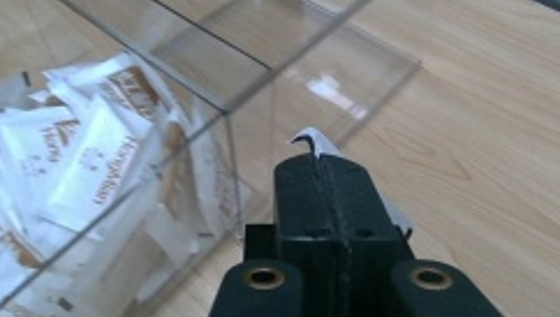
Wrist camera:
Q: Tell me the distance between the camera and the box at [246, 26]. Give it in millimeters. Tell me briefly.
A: About 384mm.
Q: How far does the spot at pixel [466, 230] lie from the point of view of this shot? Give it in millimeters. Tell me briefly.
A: 283mm or so.
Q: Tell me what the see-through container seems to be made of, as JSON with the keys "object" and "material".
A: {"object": "see-through container", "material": "clear plastic, possibly acrylic"}
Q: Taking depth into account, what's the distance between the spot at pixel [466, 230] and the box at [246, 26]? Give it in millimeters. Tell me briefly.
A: Approximately 216mm.
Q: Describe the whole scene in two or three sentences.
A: A black gripper is seen from above, apparently holding something white, over a surface with a light wood grain. To the left is a clear, divided container with many white packets with brown printing in one section. The section nearer the top right looks mostly empty.
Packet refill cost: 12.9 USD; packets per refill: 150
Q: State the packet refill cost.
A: 12.9 USD
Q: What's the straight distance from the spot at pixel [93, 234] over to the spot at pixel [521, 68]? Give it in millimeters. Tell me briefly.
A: It's about 308mm.
